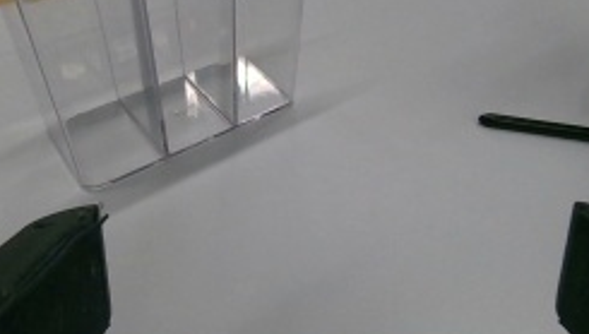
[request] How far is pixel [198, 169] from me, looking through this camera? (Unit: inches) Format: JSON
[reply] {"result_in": 10.4}
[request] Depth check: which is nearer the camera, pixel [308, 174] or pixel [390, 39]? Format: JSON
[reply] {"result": "pixel [308, 174]"}
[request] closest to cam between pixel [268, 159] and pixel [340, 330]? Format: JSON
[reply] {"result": "pixel [340, 330]"}
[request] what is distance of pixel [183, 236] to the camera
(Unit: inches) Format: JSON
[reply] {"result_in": 9.2}
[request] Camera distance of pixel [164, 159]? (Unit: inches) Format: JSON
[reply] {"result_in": 10.5}
